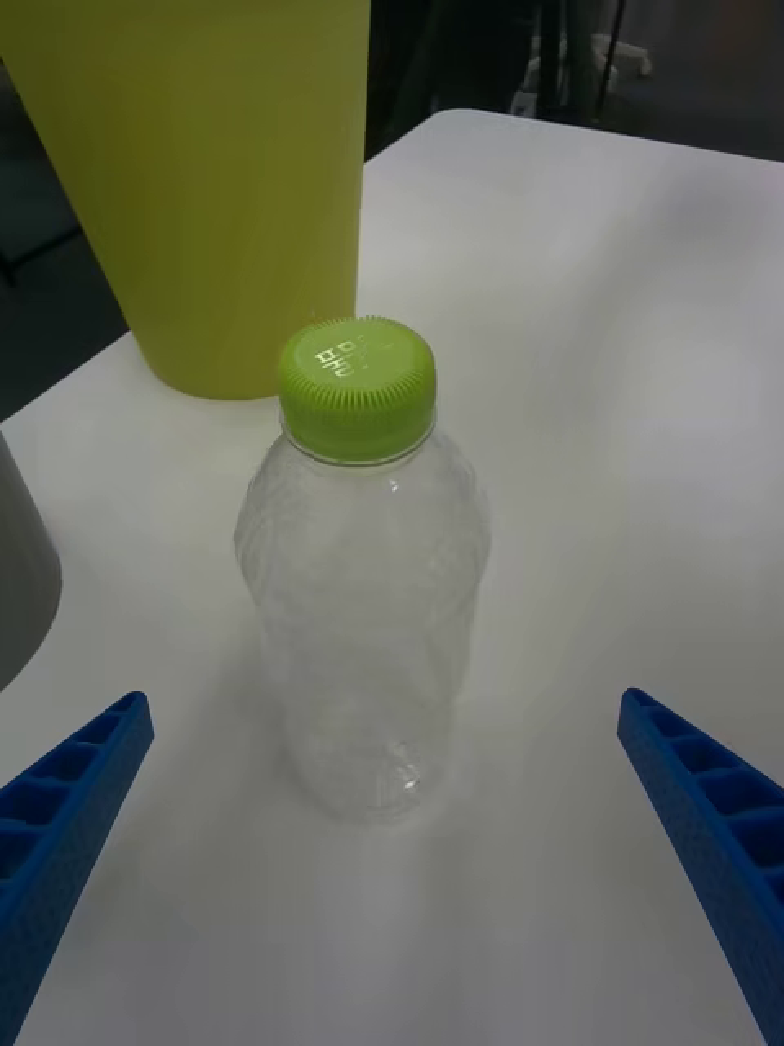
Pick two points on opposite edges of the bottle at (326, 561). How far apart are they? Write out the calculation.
Actual size ≈ 6.1 cm
Edges: (236, 544), (475, 589)
Size in pixels = √((475 − 236)² + (589 − 544)²) = 243 px
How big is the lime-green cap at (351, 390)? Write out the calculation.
Actual size ≈ 3.0 cm
Edges: (280, 390), (435, 390)
Size in pixels = 435 − 280 = 155 px
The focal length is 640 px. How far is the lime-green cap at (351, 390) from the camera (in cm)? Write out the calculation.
Depth = focal length × actual size ÷ size in pixels = 640 × 3.0 ÷ 155 = 12.4 cm
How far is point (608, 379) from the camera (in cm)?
45.3
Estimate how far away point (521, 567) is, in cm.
34.7
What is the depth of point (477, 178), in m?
0.676
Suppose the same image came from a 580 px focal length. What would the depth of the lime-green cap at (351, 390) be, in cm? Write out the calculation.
Depth = focal length × actual size ÷ size in pixels = 580 × 3.0 ÷ 155 = 11.2 cm
